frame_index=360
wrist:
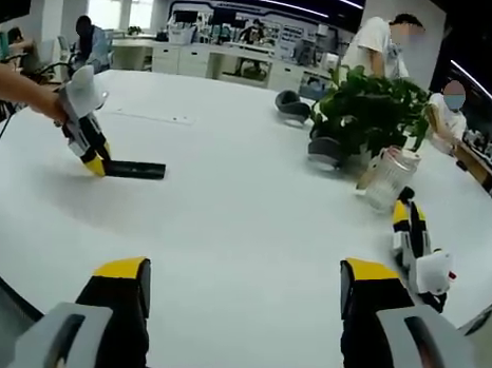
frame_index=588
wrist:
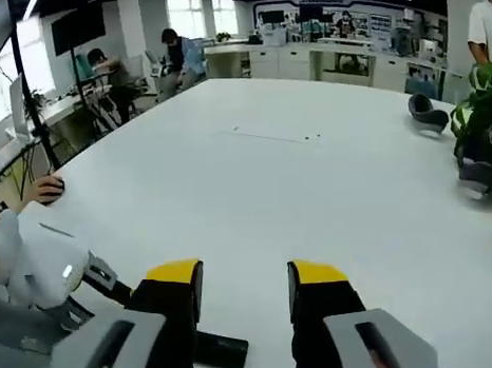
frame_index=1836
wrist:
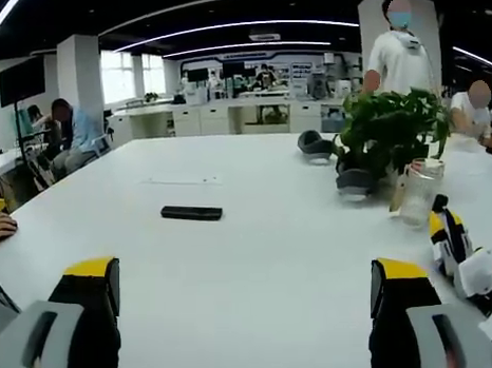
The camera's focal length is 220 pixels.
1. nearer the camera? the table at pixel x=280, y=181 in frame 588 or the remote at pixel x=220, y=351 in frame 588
the remote
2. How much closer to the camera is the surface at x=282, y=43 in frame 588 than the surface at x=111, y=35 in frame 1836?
1126 mm
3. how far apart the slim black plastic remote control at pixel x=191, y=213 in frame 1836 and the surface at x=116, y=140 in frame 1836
3404 mm
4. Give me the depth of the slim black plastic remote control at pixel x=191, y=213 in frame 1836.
518 mm
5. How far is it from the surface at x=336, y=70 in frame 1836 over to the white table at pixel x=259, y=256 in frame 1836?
5002 mm
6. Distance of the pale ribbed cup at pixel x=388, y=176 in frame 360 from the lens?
399 mm
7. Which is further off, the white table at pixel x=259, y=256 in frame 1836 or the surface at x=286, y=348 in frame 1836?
the white table at pixel x=259, y=256 in frame 1836
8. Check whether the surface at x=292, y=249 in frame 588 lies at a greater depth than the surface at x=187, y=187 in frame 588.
no
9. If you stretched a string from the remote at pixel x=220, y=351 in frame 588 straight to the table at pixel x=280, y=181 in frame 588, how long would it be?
308 mm
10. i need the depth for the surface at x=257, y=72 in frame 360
3751 mm
